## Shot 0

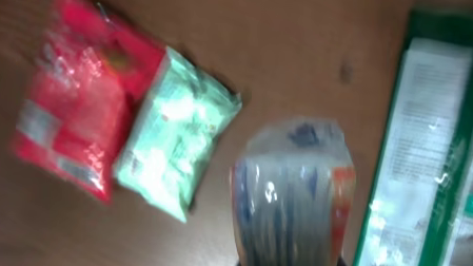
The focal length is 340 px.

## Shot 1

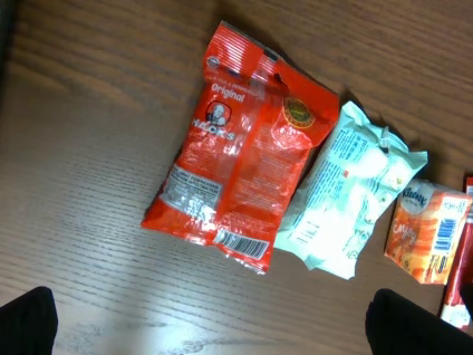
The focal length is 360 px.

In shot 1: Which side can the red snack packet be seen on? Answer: Right.
